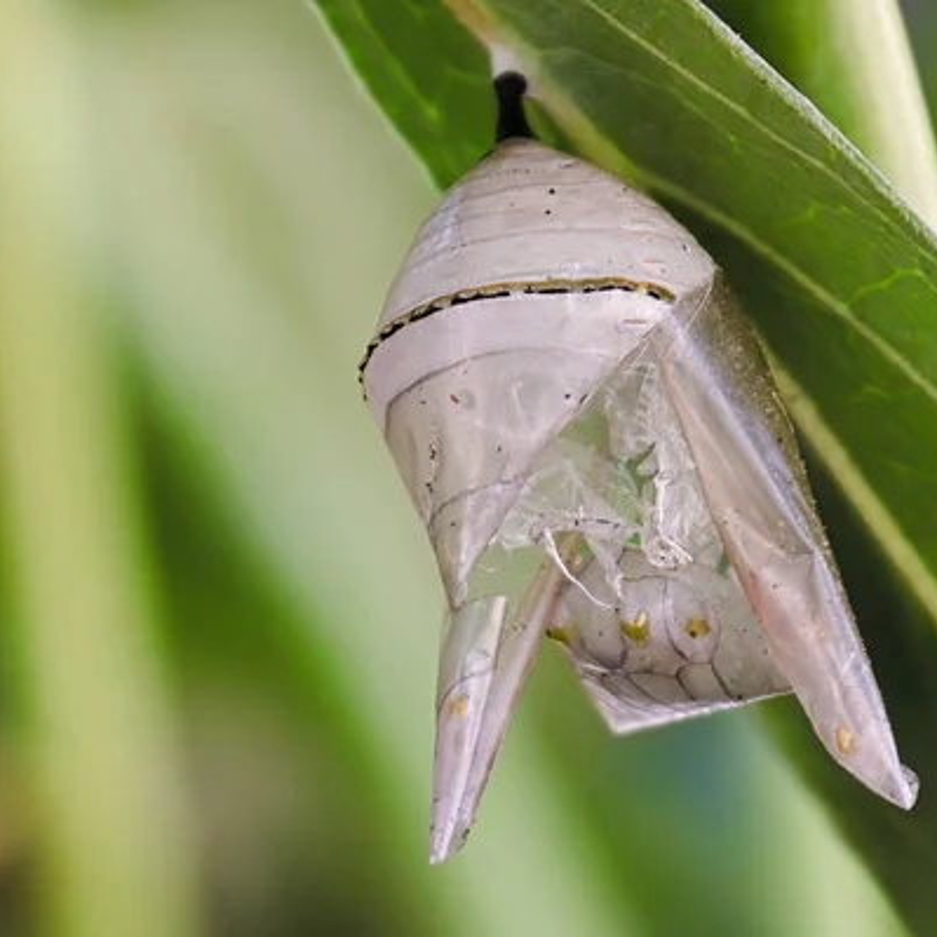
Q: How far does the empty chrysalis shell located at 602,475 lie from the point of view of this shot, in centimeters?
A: Approximately 7.7 cm.
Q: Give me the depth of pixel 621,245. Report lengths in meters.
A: The depth is 0.072 m.
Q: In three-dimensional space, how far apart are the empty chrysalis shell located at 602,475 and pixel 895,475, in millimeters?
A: Looks like 11 mm.
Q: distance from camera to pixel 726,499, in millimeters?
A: It's roughly 72 mm from the lens.
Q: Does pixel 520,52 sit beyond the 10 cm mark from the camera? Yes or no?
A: No.
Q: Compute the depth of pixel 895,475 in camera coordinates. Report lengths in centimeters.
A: Depth: 7.1 cm.
